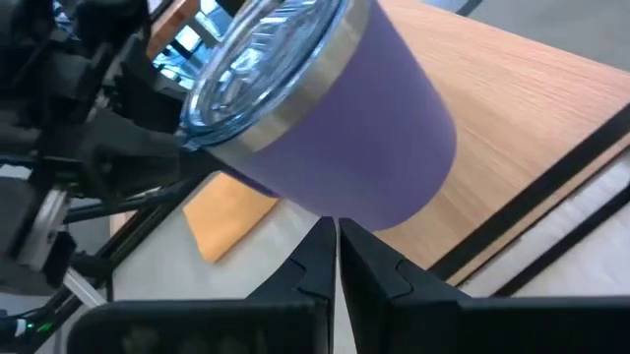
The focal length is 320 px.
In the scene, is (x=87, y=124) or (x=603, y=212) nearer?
(x=87, y=124)

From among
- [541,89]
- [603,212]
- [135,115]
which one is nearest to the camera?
[135,115]

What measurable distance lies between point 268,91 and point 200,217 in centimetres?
49.3

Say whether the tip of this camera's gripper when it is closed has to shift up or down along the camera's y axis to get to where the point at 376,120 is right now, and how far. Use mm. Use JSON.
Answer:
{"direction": "up", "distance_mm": 40}

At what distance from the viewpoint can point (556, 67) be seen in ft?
0.730

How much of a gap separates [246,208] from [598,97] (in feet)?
1.457

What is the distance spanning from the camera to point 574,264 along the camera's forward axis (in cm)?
28.9

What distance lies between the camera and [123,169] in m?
0.171

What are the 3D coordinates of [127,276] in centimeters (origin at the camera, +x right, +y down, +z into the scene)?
(-37.8, 20.2, 64.2)

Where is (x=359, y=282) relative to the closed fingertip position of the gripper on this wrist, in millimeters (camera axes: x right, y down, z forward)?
(1, 8, -28)

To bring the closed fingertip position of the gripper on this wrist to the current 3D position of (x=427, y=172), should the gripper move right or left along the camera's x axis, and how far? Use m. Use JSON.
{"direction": "right", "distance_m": 0.042}

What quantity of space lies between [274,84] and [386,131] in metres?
0.049

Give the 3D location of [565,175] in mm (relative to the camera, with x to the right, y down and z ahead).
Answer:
(130, -1, 164)

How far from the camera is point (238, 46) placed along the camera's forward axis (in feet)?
0.482

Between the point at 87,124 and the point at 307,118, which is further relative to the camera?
the point at 87,124

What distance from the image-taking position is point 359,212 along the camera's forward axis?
0.152 metres

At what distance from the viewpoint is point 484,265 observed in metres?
0.196

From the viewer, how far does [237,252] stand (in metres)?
0.513

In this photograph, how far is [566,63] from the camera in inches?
8.66

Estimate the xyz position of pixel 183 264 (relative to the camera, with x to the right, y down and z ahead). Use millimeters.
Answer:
(-234, 156, 570)

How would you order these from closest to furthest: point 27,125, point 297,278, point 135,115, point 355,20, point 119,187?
point 297,278
point 355,20
point 27,125
point 119,187
point 135,115

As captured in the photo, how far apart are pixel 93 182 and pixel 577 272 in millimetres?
377

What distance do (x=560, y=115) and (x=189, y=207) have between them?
0.539 meters

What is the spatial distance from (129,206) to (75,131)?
1.711 feet

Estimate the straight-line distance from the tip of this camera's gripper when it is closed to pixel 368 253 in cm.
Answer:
3.1

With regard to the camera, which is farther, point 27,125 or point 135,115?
point 135,115

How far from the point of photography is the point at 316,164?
12.5 cm
